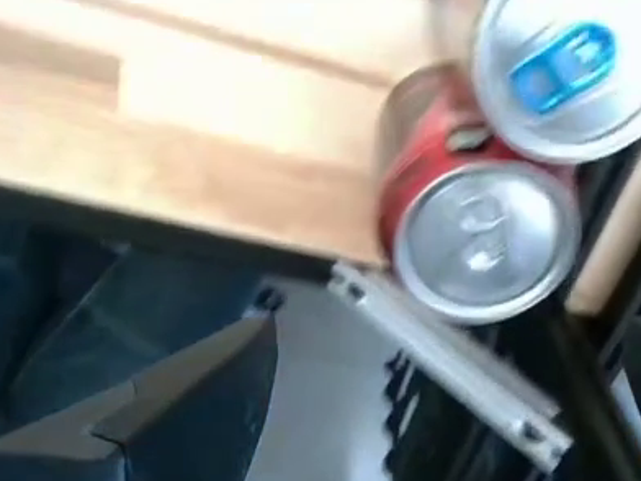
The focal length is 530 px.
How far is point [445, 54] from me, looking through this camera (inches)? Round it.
approximately 10 inches
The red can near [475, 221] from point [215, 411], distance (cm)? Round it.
approximately 10 centimeters
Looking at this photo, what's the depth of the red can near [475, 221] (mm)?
approximately 154 millimeters
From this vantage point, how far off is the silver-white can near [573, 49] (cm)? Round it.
approximately 11 centimeters
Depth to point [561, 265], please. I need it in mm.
approximately 158 millimeters
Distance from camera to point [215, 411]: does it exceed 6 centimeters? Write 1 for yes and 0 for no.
1
